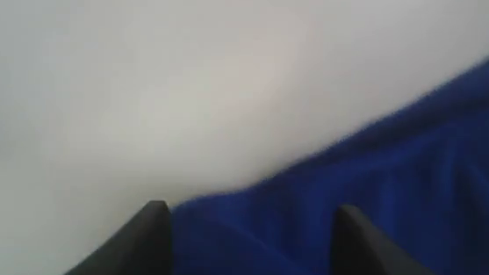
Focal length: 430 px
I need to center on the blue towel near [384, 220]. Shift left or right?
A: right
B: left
A
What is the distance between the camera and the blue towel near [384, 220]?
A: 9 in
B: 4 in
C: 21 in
A
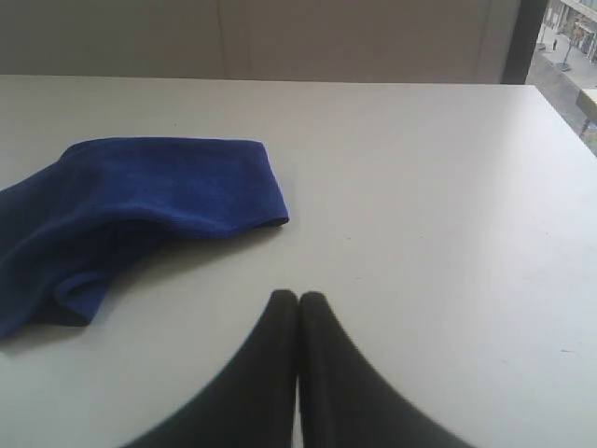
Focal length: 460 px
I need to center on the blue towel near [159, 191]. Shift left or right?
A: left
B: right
A
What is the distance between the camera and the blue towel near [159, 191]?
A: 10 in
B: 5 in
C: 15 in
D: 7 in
C
